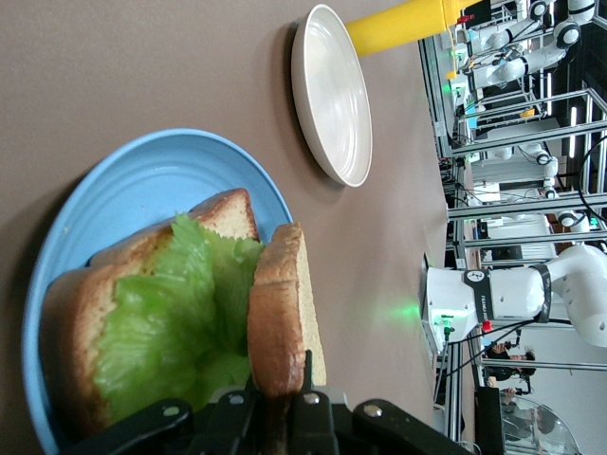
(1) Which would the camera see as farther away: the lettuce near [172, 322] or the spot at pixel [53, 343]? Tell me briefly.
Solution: Farther: the lettuce near [172, 322]
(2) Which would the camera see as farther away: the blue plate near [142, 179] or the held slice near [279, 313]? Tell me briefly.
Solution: Farther: the blue plate
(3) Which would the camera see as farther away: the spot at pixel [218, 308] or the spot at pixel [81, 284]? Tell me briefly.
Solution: Farther: the spot at pixel [218, 308]
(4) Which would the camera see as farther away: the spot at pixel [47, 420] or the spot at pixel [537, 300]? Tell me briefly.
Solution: Farther: the spot at pixel [537, 300]
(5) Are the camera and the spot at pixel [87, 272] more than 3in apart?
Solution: Yes.
